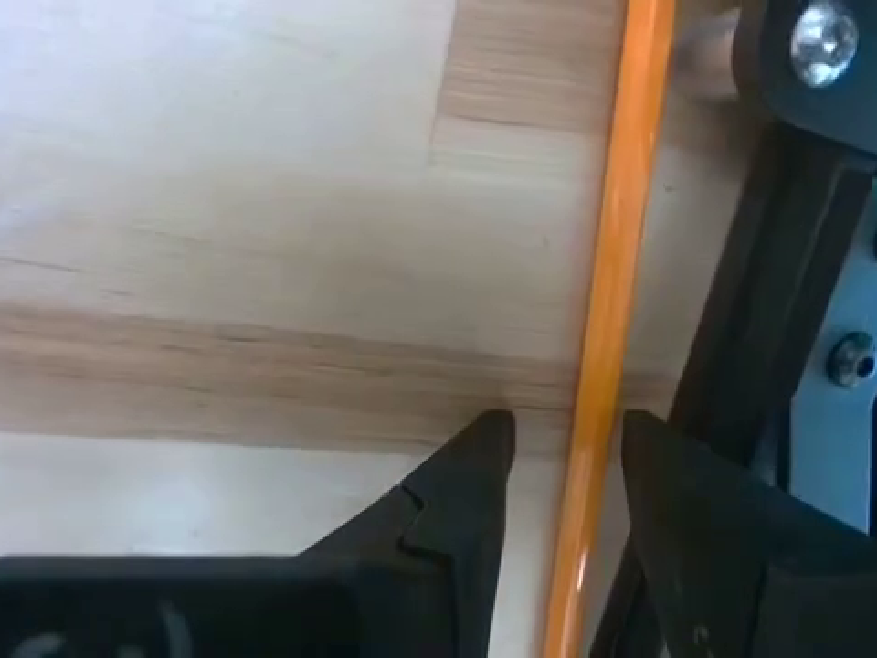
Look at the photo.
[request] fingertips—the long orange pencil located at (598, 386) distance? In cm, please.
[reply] About 1.1 centimeters straight-line.
